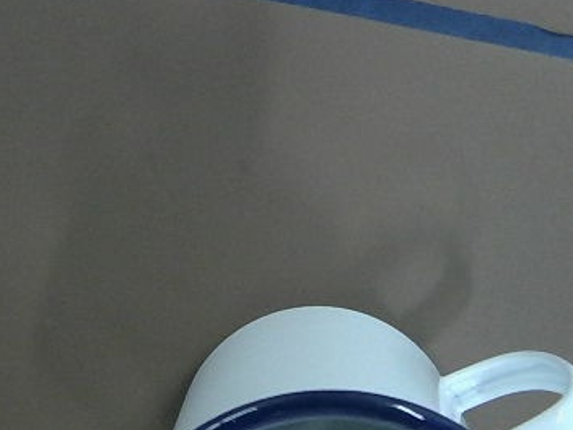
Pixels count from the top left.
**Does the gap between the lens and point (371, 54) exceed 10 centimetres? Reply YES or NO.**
YES

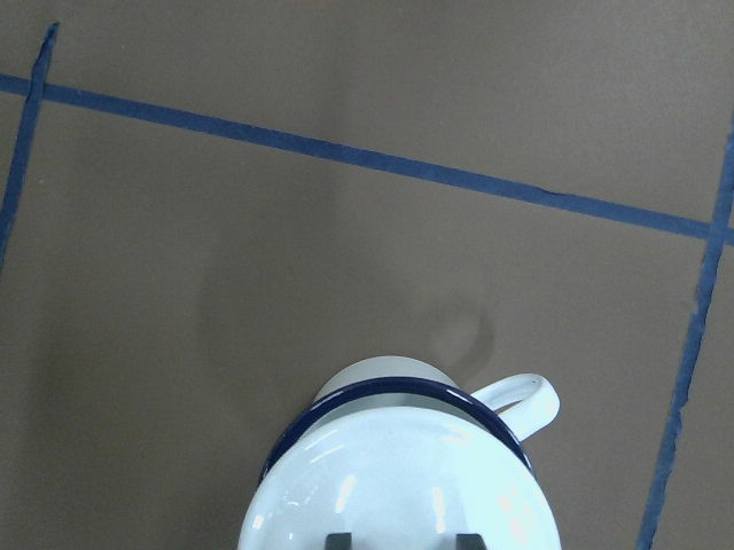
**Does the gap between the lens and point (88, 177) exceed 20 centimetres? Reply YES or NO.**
YES

